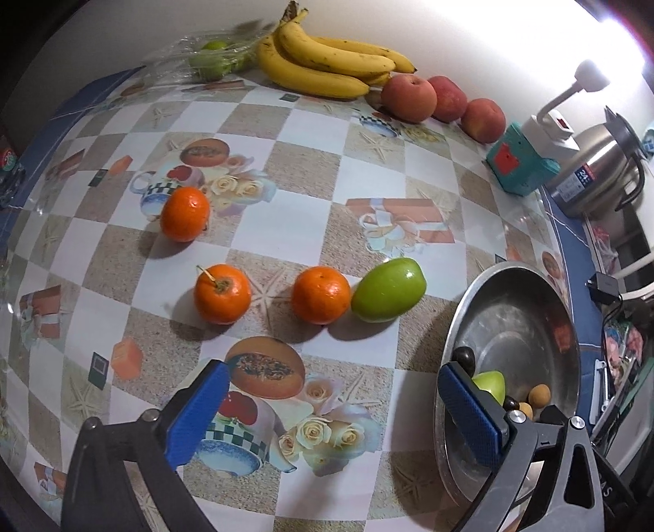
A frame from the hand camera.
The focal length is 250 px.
(1) What depth does the camera see the steel bowl at (millimeters)? Just the number.
Solution: 207
(2) Could you tell me the width of the green fruit @ (391, 289) (millimeters)? Just the number.
Solution: 35
(3) Depth check: which is nearer the camera, the teal box or the green fruit @ (391, 289)?
Solution: green fruit
